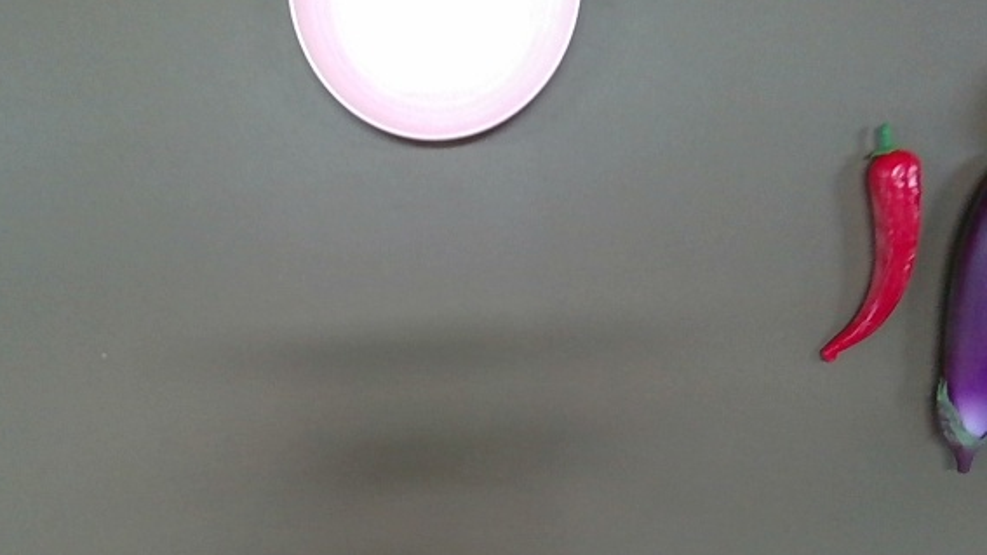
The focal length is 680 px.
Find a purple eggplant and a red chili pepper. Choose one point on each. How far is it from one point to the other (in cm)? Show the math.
Purple eggplant: pixel (961, 390), depth: about 51.7 cm
Red chili pepper: pixel (895, 169), depth: about 47.5 cm
Offset in the image plane: about 17.7 cm
Depth offset = 51.7 - 47.5 = 4.2 cm
Straight-line distance = sqrt(offset in the image plane^2 + depth offset^2) = sqrt(17.7^2 + 4.2^2) = 18.2 cm
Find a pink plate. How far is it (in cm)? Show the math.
Location: (436, 42)
Opposite edges: (302, 44), (568, 44)
Size in pixels = 568 - 302 = 266 px
Real size: about 18.5 cm
Distance from the camera = focal length * real size / size in pixels = 680 * 18.5 / 266 = 47.3 cm
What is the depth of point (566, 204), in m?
0.51
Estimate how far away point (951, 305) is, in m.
0.51
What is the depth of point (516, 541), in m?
0.58
